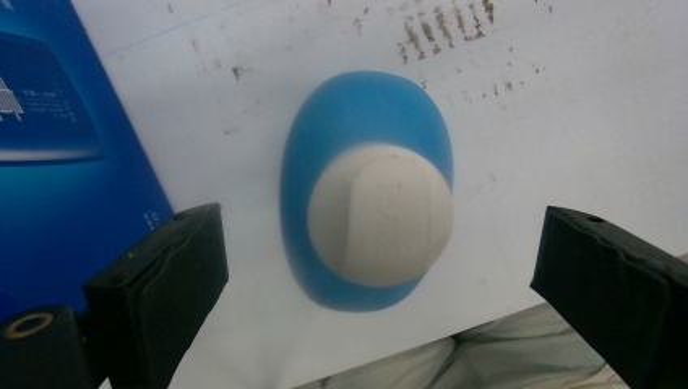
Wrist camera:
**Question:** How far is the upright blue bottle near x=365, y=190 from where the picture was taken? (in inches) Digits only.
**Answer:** 2.7

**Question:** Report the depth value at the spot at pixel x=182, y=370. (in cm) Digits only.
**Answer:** 29.5

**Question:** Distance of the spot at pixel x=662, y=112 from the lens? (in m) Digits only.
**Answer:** 0.267

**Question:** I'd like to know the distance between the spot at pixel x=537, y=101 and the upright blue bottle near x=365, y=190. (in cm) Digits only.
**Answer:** 24.8

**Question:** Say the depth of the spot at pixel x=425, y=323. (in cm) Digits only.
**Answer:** 29.7

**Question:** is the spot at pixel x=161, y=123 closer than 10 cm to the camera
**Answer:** No.

